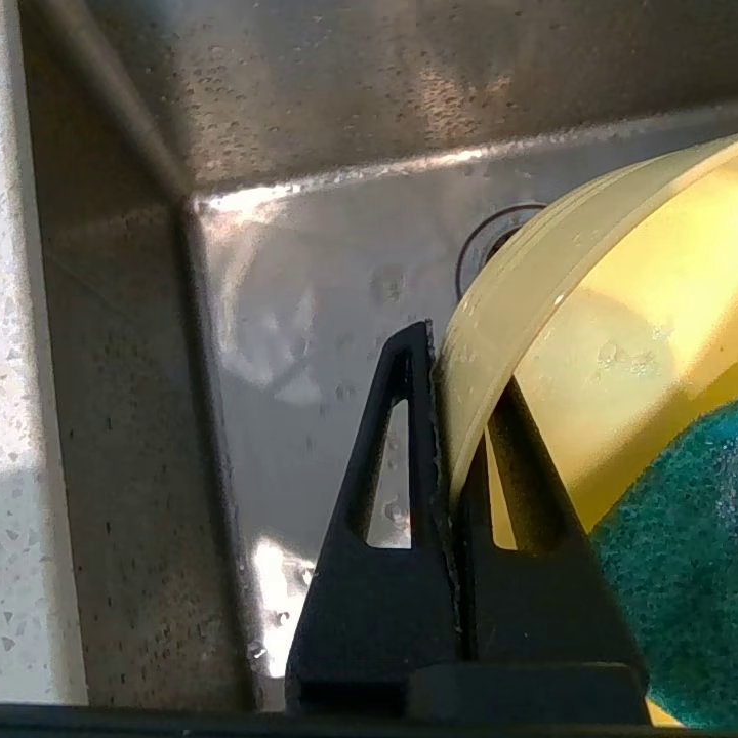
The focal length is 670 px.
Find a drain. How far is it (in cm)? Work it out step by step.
Position in the image: (483, 239)
Endpoints: (455, 276), (524, 203)
Size in the image = sqrt((524 - 455)**2 + (276 - 203)**2) = 100 px
Physical size ~ 7.2 cm
Distance from the camera = focal length * physical size / size in the image = 670 * 7.2 / 100 = 48.2 cm
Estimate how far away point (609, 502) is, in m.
0.161
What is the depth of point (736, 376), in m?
0.154
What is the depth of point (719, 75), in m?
0.428
